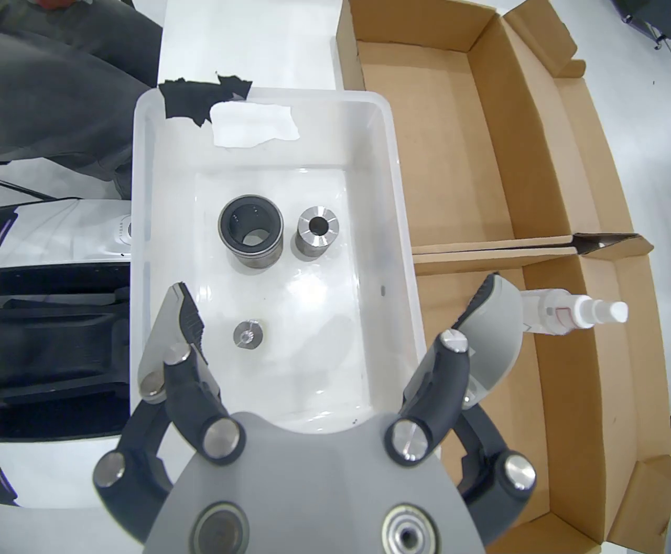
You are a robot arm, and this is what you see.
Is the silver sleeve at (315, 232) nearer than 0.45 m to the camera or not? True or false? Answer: true
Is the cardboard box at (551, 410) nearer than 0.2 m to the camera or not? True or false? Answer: false
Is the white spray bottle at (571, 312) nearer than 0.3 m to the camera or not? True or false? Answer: true
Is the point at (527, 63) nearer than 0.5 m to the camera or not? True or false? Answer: true
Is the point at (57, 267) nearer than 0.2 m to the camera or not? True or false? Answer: false
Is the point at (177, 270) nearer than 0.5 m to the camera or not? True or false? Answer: true
